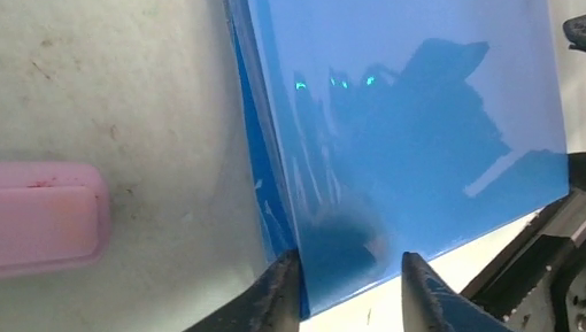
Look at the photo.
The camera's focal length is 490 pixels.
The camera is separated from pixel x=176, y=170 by 138 millimeters.
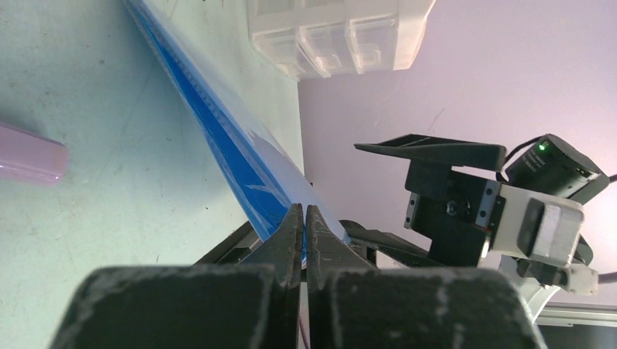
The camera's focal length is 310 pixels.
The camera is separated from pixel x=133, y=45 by 221 millimeters.
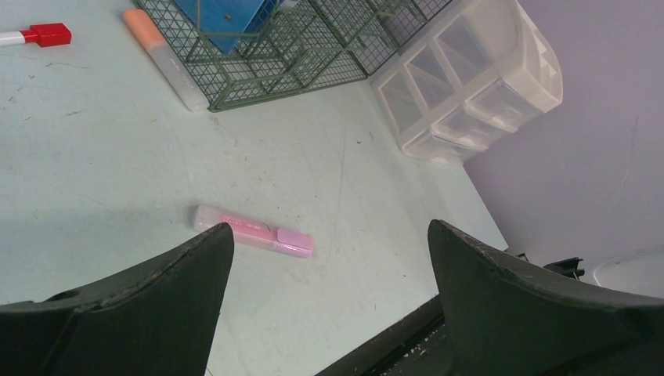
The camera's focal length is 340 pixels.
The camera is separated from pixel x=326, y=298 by 338 millimeters.
